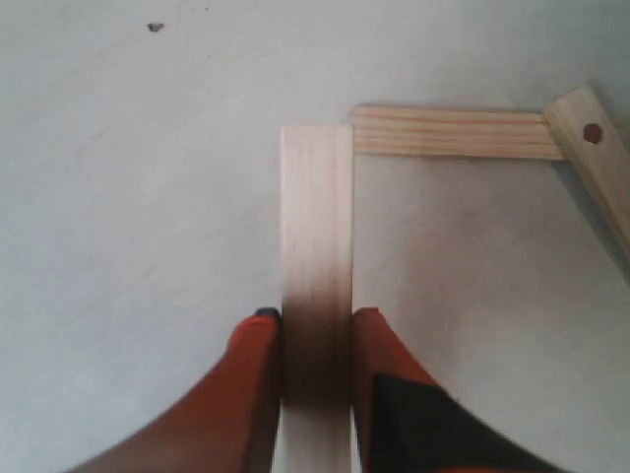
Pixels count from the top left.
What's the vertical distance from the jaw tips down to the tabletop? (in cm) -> 6.1 centimetres
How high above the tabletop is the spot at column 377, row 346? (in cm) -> 8.7 centimetres
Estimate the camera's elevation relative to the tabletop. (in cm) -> 18.4 centimetres
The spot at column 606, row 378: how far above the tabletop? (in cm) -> 0.0 centimetres
